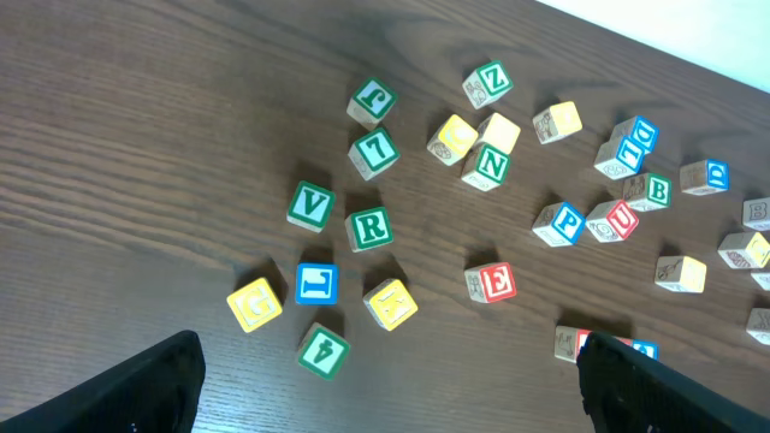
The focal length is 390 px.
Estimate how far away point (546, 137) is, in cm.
39.2
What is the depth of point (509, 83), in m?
0.368
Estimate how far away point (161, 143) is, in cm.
31.1
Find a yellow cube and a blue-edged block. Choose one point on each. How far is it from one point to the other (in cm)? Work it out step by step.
Yellow cube: at (255, 306), depth ≈ 28.3 cm
Blue-edged block: at (317, 274), depth ≈ 29.8 cm
Gap across the image ≈ 4.7 cm
Depth gap = 29.8 - 28.3 = 1.5 cm
Total distance = sqrt(gap across the image^2 + depth gap^2) = sqrt(4.7^2 + 1.5^2) = 4.9 cm
